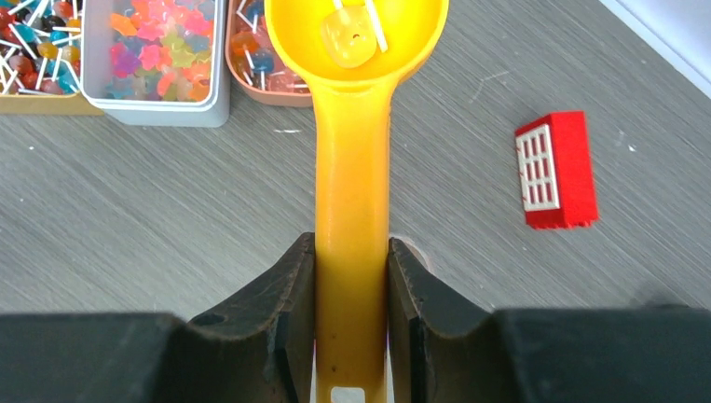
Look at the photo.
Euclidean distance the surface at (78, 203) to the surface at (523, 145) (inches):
16.1
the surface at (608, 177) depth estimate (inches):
16.2
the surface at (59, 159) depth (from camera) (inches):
13.9
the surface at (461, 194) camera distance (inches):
15.4
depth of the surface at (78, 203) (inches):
13.9
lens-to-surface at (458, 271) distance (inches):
15.2
